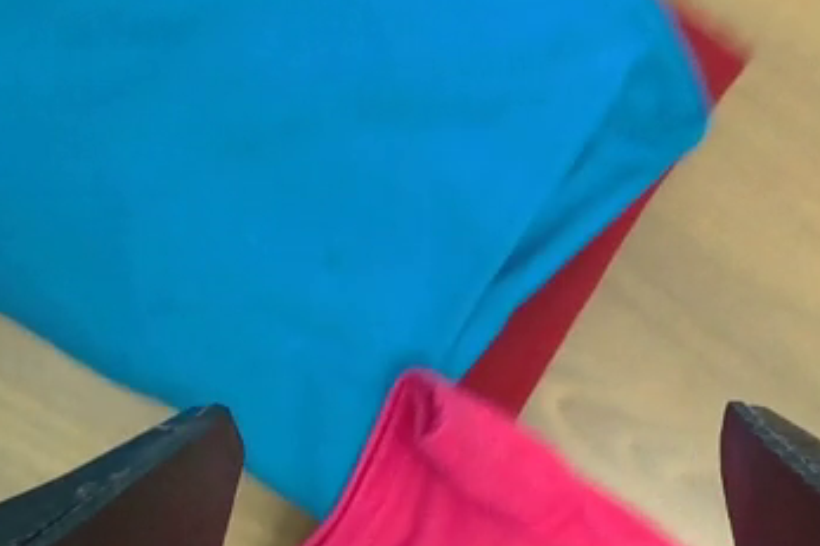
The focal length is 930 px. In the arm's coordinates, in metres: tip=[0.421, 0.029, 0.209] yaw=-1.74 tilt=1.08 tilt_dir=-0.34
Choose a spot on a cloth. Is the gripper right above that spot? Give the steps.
Cloth: at (185, 65)
Where the gripper would land: (347, 455)
Offset right in the picture ~ -0.056 m
Offset up in the picture ~ 0.122 m
Picture right, in the arm's axes = (cos(yaw), sin(yaw)) = (cos(-1.74), sin(-1.74)) = (-0.168, -0.986)
Picture up, in the arm's axes = (-sin(yaw), cos(yaw)) = (0.986, -0.168)
Move = offset right * picture right + offset up * picture up = -0.056 * (-0.168, -0.986) + 0.122 * (0.986, -0.168) = (0.130, 0.035) m
New position = tip + move = (0.421, 0.029) + (0.130, 0.035) = (0.551, 0.064) m
Length of the move = sqrt(0.130**2 + 0.035**2) = 0.135 m
Lined up (within 0.02 m)? 0.135 >= 0.02, so no
